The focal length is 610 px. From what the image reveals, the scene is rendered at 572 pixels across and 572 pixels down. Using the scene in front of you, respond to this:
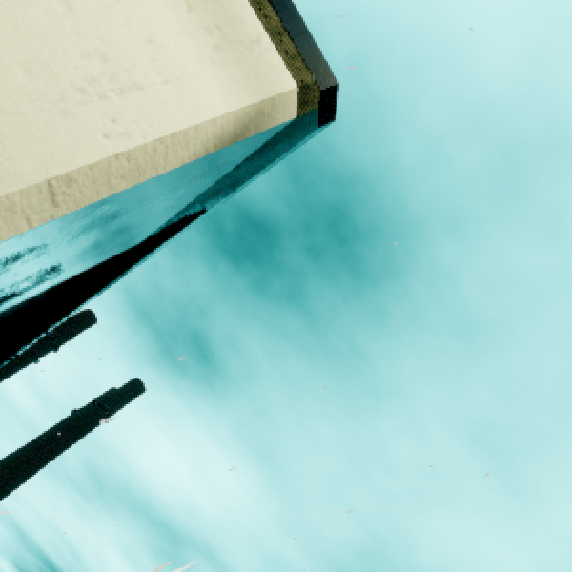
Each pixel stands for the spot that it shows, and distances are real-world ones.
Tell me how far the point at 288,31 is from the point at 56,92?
1.78 ft

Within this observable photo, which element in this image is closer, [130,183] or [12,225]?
[12,225]

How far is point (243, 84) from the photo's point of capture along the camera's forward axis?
132cm

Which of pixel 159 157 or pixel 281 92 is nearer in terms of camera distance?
pixel 159 157

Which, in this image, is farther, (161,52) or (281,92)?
(281,92)

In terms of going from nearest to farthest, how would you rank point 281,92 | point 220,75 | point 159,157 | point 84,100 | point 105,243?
point 84,100 < point 159,157 < point 220,75 < point 281,92 < point 105,243

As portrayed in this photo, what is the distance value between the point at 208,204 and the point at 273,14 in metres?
0.61

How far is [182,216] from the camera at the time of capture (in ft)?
6.38

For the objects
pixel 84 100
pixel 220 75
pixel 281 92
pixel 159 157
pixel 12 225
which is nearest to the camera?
pixel 12 225

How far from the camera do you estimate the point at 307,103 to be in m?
1.42

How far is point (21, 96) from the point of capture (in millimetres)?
1047

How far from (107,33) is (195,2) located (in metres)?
0.23

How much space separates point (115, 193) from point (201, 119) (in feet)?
0.76

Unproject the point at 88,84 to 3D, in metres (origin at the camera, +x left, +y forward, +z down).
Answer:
(0.32, 1.12, -0.34)

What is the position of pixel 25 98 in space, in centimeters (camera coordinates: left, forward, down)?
(40, 105, -29)

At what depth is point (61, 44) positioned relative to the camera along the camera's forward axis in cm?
111

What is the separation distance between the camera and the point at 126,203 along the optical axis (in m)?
1.30

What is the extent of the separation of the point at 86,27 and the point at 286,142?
519mm

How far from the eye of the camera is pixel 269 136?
1.52 m

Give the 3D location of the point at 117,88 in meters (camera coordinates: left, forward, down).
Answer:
(0.29, 1.15, -0.35)

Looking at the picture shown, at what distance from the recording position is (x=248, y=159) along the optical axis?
1635 mm

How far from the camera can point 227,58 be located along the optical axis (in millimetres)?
1322

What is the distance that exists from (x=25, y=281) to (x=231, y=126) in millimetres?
640
